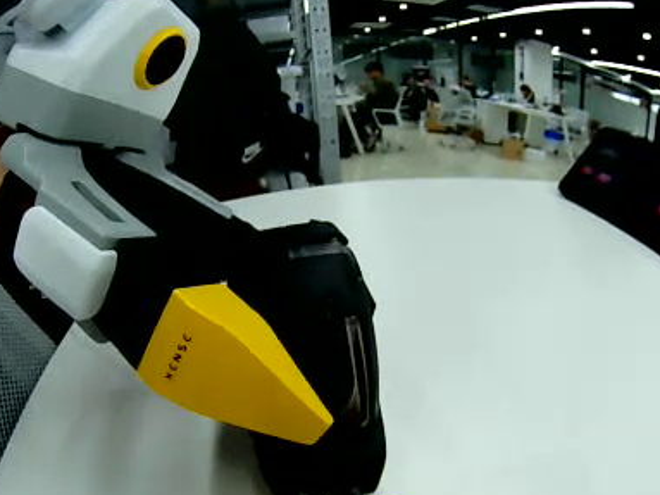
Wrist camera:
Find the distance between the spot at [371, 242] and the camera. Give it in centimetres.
31.7
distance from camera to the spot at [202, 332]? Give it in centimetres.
7.6
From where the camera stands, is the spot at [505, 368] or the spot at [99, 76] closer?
spot at [99, 76]
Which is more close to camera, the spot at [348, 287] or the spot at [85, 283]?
spot at [85, 283]
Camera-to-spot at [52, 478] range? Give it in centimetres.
11.7
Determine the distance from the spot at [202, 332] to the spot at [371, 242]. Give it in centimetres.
25.0
